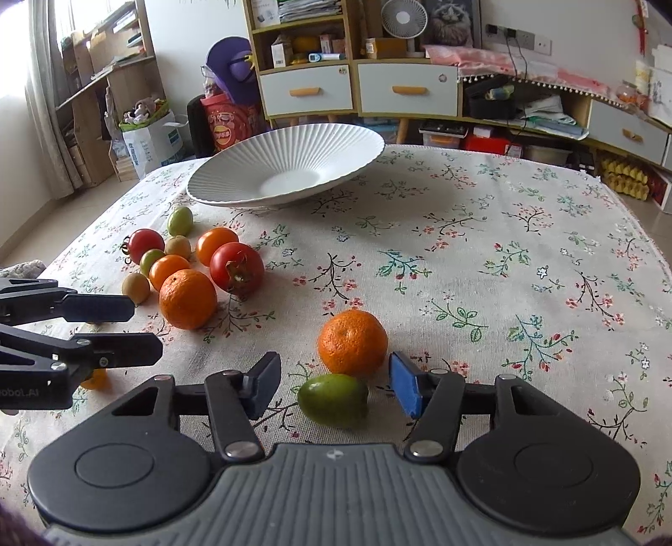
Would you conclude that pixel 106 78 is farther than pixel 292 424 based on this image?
Yes

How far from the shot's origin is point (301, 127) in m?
0.37

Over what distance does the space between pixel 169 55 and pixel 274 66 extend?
77.8 centimetres

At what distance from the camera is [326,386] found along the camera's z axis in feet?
0.46

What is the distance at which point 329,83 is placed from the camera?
3.216ft

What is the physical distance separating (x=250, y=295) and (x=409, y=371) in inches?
5.60

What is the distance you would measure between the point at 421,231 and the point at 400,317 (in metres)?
0.09

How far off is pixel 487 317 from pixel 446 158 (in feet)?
0.83

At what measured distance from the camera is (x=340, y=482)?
0.155 feet

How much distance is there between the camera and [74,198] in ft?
5.19

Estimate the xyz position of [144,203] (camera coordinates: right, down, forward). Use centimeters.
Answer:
(-27.3, -11.8, 38.2)

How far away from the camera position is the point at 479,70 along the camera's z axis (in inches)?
31.52

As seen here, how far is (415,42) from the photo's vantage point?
0.92m

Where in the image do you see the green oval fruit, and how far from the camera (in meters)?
(334,399), 0.135 meters

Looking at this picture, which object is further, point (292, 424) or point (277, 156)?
point (277, 156)

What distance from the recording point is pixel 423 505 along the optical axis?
41 mm

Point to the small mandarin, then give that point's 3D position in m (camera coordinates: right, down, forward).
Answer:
(353, 342), at (0.010, 0.028, 0.151)

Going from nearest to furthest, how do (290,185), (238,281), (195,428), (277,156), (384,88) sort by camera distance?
(195,428), (238,281), (290,185), (277,156), (384,88)

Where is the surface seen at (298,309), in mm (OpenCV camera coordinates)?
(-23, 16, 204)
